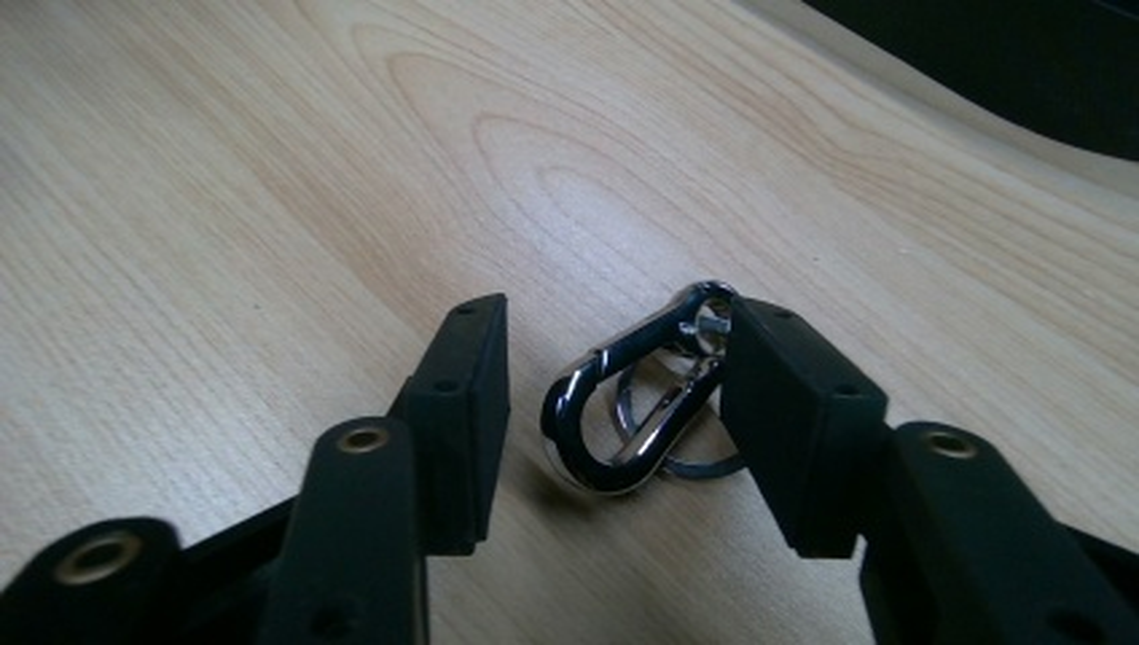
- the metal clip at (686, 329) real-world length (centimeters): 3.9
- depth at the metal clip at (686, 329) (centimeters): 9.3
